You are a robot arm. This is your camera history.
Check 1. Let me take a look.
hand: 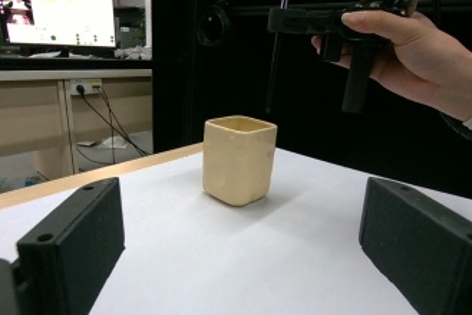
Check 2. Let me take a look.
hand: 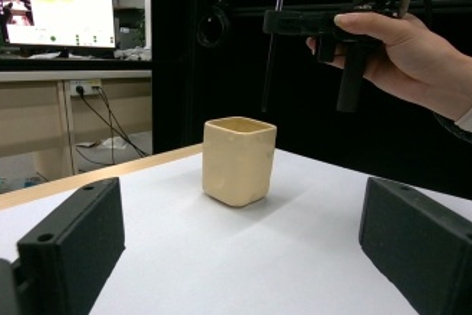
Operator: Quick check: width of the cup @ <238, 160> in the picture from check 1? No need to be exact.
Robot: Measured across, the cup @ <238, 160> in the picture from check 1 comes to 100 mm.
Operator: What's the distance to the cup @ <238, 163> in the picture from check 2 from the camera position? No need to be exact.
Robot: The cup @ <238, 163> in the picture from check 2 appears at a camera distance of 408 mm.
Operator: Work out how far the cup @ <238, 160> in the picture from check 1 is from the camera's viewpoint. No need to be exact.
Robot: Measured from the camera, the cup @ <238, 160> in the picture from check 1 is 406 mm away.
